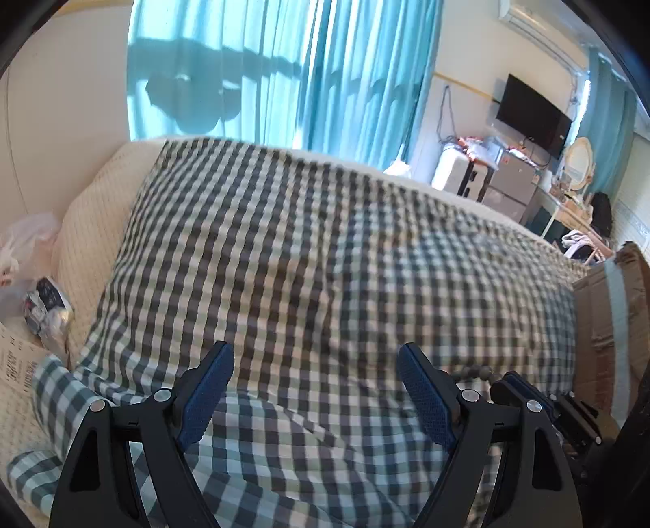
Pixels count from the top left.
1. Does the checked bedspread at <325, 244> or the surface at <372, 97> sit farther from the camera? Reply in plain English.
the surface at <372, 97>
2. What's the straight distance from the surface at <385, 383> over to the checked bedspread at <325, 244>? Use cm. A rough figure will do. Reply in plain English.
Close to 16 cm.
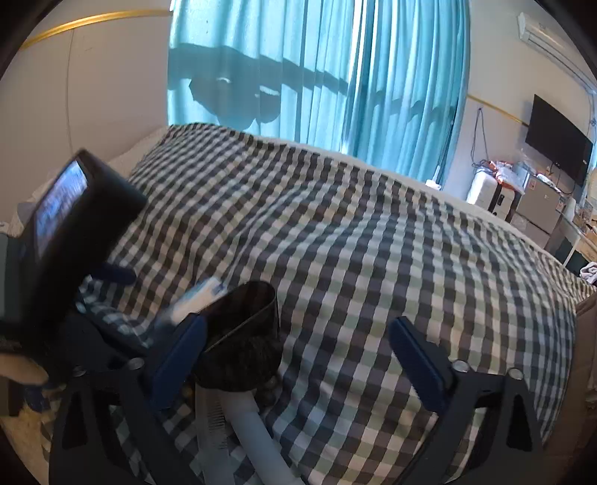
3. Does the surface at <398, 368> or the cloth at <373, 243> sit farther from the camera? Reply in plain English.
the cloth at <373, 243>
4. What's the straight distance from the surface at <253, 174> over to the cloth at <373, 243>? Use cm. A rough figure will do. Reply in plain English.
Close to 17 cm.
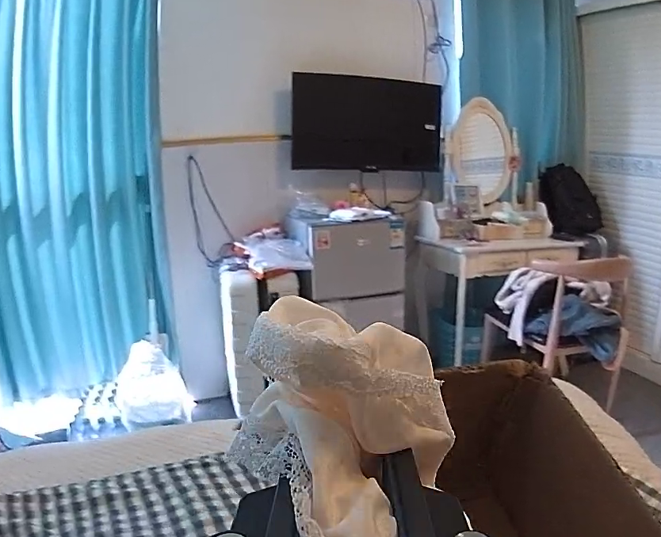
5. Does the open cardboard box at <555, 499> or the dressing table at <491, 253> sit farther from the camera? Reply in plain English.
the dressing table
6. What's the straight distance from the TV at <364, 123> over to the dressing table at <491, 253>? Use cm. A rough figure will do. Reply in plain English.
Close to 79 cm.
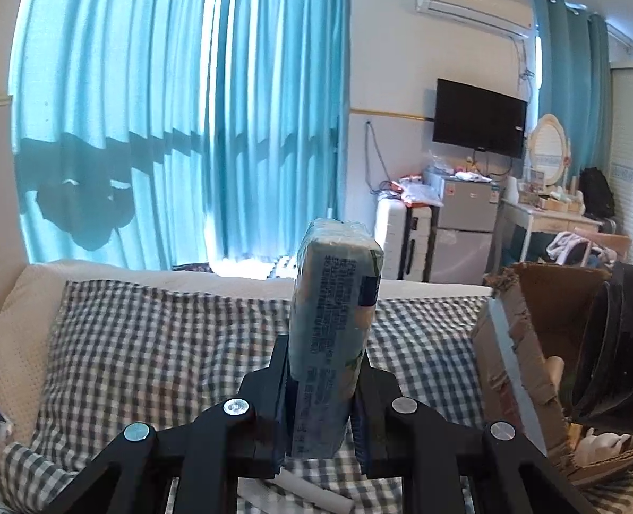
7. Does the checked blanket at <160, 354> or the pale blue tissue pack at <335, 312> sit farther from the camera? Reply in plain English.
the checked blanket
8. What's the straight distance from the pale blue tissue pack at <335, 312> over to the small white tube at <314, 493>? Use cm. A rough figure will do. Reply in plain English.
Close to 32 cm.
